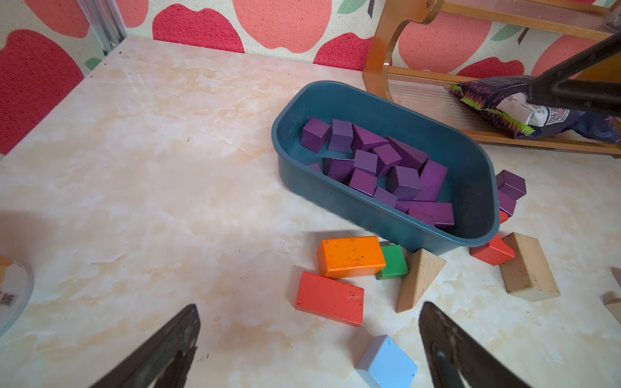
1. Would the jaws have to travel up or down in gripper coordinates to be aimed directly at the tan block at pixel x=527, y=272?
In the end effector's frame, the vertical direction toward the tan block at pixel x=527, y=272 is down.
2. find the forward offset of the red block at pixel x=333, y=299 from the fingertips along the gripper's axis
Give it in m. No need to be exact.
0.07 m more.
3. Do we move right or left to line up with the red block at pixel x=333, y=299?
Hmm, right.
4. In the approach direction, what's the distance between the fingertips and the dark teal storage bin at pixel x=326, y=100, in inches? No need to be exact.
The dark teal storage bin at pixel x=326, y=100: 10 in.
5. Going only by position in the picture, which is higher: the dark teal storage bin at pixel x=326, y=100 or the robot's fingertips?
In the picture, the dark teal storage bin at pixel x=326, y=100 appears higher than the robot's fingertips.
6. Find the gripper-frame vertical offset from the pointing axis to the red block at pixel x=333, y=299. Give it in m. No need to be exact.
The up/down move of the end effector in its own frame that lines it up with the red block at pixel x=333, y=299 is 0.08 m down.
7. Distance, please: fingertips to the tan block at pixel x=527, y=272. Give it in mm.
I estimate 263 mm.
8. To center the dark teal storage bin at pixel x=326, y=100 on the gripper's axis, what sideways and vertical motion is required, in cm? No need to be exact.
Aligning the claw with the dark teal storage bin at pixel x=326, y=100 in the tool frame takes 3 cm right and 5 cm up.
